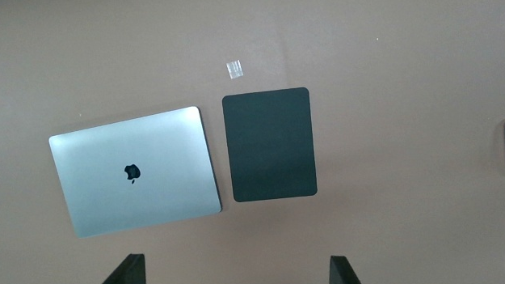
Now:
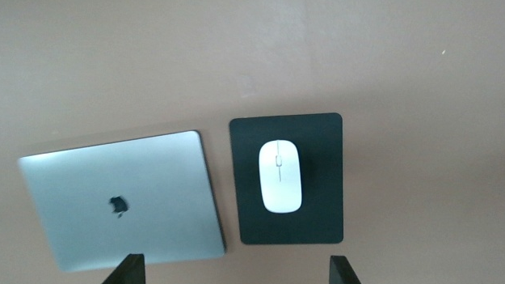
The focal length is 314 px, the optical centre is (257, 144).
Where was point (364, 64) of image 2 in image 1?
[321, 50]
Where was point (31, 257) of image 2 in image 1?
[52, 228]
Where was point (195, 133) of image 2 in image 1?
[195, 108]
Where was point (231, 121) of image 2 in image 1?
[223, 98]
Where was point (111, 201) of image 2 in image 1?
[126, 169]
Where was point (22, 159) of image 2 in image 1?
[52, 138]
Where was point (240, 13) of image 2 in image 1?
[228, 16]
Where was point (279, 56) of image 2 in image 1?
[258, 46]
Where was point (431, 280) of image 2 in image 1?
[390, 223]
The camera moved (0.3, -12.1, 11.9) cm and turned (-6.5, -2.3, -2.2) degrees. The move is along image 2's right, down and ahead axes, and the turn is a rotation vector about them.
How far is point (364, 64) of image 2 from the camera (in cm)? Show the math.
In image 1: (321, 50)
Lens distortion: small
With the camera's turn undone = (321, 50) rotated by (6.5, 2.3, 2.2) degrees = (342, 11)
Parallax in y = 11 - 64 = -53 px
Pixels from centre = 11 - 144 = -133 px
Depth = (focal length * move down - pixels from centre * move ahead) / parallax = (314 * (-12.1) - (-133) * 11.9) / (-53) = (-3799.4 - (-1582.7)) / (-53) = -2216.7 / (-53) = 41.8 cm
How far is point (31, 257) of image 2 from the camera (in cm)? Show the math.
In image 1: (52, 228)
Lens distortion: small
With the camera's turn undone = (52, 228) rotated by (6.5, 2.3, 2.2) degrees = (71, 182)
Parallax in y = 182 - 257 = -75 px
Pixels from centre = 182 - 144 = 38 px
Depth = (focal length * move down - pixels from centre * move ahead) / parallax = (314 * (-12.1) - 38 * 11.9) / (-75) = (-3799.4 - 452.2) / (-75) = -4251.6 / (-75) = 56.7 cm
